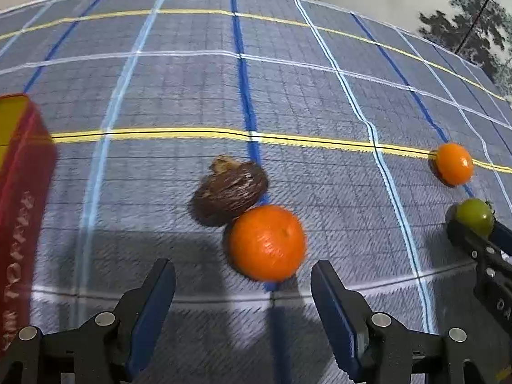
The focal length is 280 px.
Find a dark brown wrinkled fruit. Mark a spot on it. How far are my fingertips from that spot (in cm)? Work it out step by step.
Where the fingertips would meet: at (240, 263), depth ≈ 13.1 cm
Dark brown wrinkled fruit: at (234, 186), depth ≈ 12.9 cm
Ahead = object depth - fingertip depth = 12.9 - 13.1 = -0.2 cm
Right of the fingertips ≈ -0.3 cm
Down from the fingertips ≈ -3.7 cm
Total distance = sqrt(ahead^2 + right^2 + down^2) = sqrt((-0.2)^2 + (-0.3)^2 + (-3.7)^2) = 3.7 cm
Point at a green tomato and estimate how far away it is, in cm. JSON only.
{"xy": [473, 212], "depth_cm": 15.6}
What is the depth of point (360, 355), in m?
0.063
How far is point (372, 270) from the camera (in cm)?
15.2
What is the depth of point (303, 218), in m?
0.163
